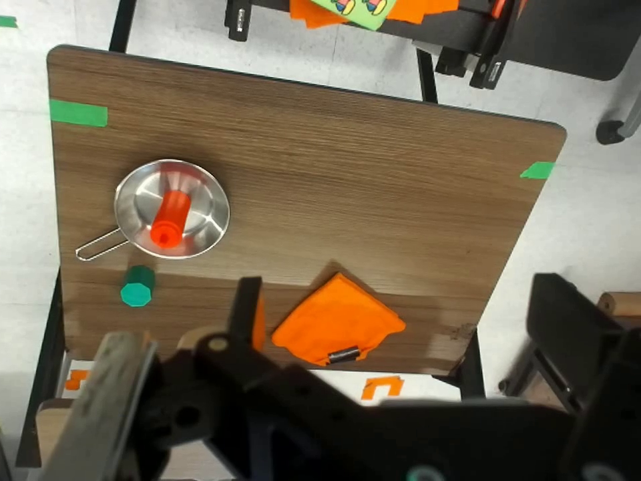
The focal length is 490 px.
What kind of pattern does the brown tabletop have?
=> The tabletop has a streaky wood-grain pattern.
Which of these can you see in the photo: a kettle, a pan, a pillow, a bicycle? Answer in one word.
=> Pan
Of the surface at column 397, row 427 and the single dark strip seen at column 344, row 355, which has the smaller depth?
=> The surface at column 397, row 427, it seems.
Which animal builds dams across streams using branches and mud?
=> The beaver
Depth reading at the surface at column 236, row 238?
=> Estimated at 657 millimetres.
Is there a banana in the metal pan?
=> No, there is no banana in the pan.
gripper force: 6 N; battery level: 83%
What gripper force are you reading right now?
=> My gripper force reading is 6 N.
